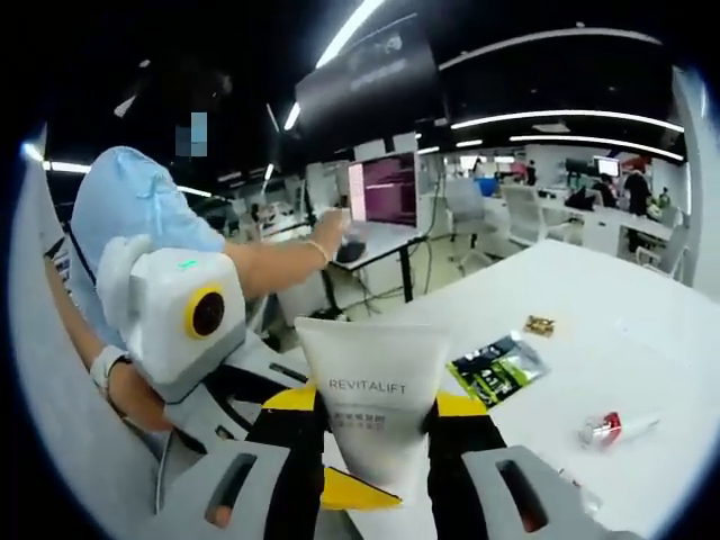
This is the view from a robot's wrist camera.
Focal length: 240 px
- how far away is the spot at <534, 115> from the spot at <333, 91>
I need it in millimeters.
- Measured point to point, the spot at <333, 91> and the spot at <534, 115> are 4874 mm apart.
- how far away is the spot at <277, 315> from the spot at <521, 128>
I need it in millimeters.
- Measured point to point, the spot at <521, 128> and the spot at <277, 315> are 5774 mm apart.
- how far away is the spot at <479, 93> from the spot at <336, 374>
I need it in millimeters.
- Measured point to point, the spot at <336, 374> and the spot at <479, 93> are 4609 mm apart.
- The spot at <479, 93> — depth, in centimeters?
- The range from the camera to the spot at <479, 93> is 281.7 cm.
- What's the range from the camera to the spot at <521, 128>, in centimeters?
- The range from the camera to the spot at <521, 128> is 371.4 cm.
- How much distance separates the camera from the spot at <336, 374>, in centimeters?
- Along the camera's viewing axis, the spot at <336, 374> is 8.9 cm out.
